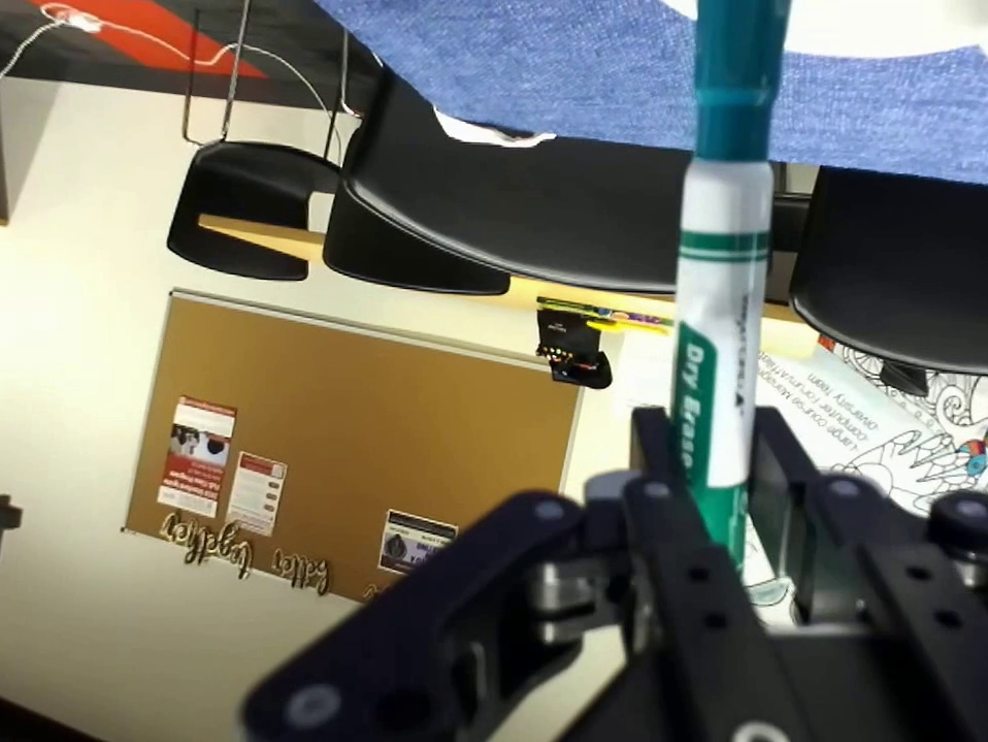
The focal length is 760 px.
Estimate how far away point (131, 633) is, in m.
3.211
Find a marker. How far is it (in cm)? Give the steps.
Location: (704, 281)
Edge pixels: (676, 276), (765, 283)
Size in pixels = sqrt((765 - 676)^2 + (283 - 276)^2) = 89 px
Physical size ≈ 1.7 cm
Depth = focal length * physical size / size in pixels = 760 * 1.7 / 89 = 14.5 cm
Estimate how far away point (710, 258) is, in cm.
14.4
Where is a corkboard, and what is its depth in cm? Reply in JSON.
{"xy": [410, 428], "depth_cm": 294.0}
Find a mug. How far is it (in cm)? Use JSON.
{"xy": [933, 31], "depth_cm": 16.4}
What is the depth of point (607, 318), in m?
2.211
